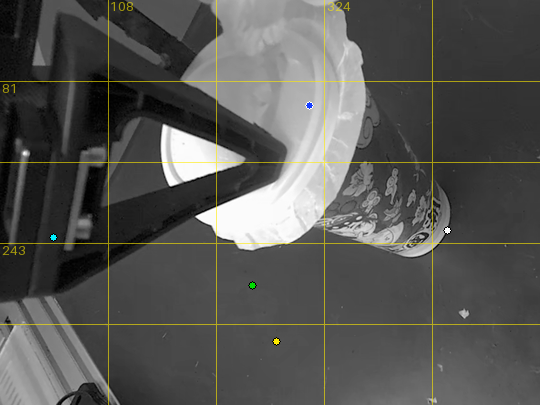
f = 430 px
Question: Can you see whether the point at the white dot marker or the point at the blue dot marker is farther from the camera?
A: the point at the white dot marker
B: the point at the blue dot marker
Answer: A

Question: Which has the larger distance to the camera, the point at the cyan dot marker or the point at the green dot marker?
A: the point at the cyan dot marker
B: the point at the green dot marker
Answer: B

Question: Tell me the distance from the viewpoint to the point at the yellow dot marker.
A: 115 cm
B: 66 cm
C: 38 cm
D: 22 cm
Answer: C

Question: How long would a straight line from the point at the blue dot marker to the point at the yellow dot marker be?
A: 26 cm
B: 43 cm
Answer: A

